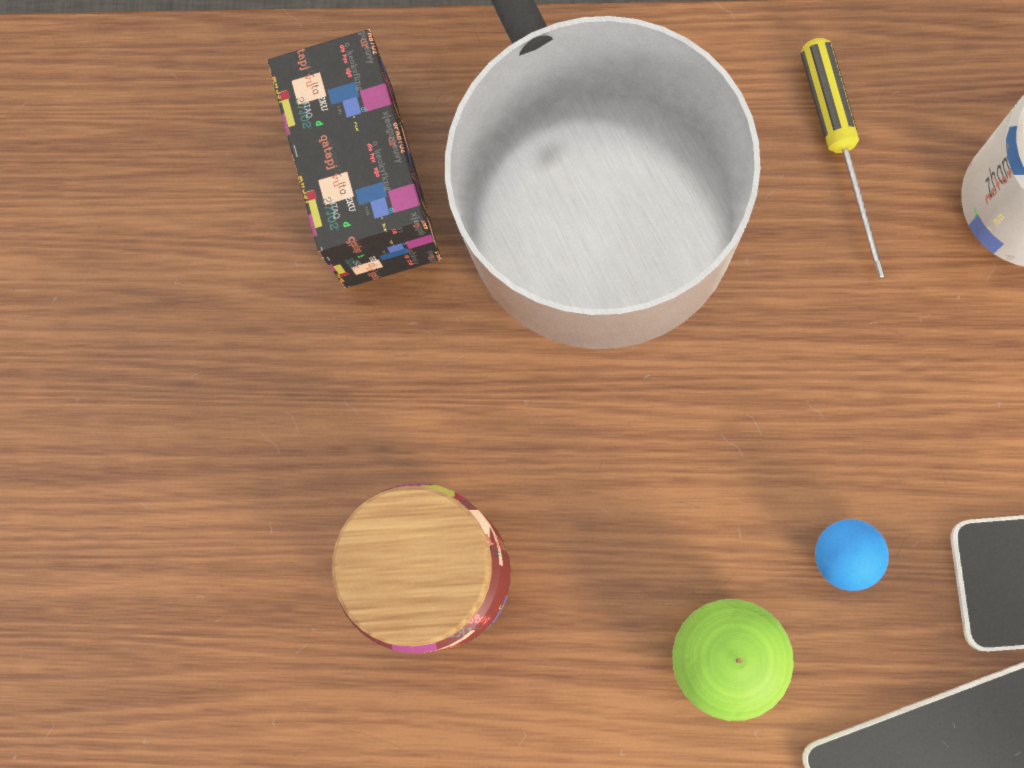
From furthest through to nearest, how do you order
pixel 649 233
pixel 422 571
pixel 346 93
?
pixel 649 233 → pixel 346 93 → pixel 422 571

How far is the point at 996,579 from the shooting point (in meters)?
0.713

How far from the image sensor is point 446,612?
63.2 cm

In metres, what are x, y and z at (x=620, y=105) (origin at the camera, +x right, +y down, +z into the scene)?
(0.067, -0.173, 0.786)

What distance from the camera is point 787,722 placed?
71.4cm

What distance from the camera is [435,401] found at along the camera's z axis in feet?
2.504

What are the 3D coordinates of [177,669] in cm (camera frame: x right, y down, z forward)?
(-19.6, 16.7, 74.3)

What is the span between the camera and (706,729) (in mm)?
716

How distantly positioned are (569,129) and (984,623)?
1.240 feet

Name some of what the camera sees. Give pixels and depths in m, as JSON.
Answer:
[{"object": "box", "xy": [353, 159], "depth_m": 0.712}, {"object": "jar", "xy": [420, 569], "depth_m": 0.637}]

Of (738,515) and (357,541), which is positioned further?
(738,515)

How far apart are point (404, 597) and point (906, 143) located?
1.352 feet

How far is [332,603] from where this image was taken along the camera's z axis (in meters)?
0.744

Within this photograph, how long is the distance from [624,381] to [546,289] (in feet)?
0.240

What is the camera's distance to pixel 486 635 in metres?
0.735

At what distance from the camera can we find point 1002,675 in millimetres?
703

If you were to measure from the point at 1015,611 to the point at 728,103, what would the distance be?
32.6 centimetres

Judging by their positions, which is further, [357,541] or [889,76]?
[889,76]
